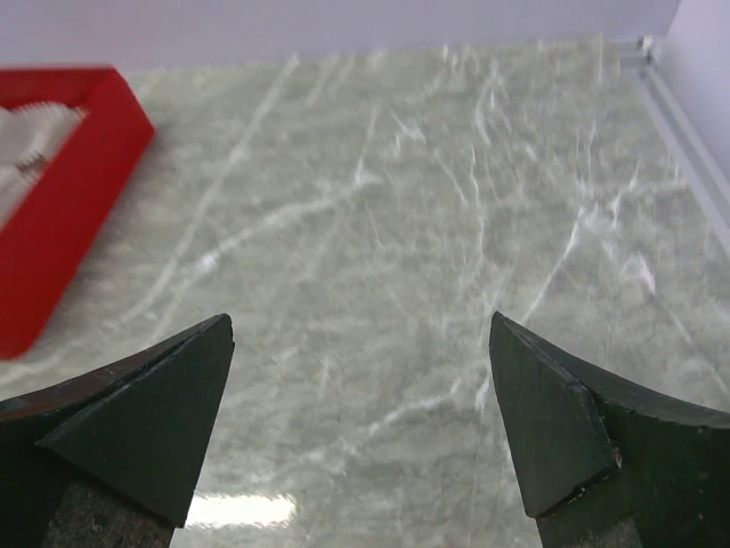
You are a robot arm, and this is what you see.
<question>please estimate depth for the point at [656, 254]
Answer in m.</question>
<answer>about 0.307 m</answer>
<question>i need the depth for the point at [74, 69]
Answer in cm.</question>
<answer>about 38.7 cm</answer>
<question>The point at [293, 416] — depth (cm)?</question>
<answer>about 26.4 cm</answer>
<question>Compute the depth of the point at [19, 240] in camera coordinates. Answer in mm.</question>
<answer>about 291 mm</answer>
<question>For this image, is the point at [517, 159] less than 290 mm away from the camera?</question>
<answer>no</answer>
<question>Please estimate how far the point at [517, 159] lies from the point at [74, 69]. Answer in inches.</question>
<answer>about 15.3 in</answer>
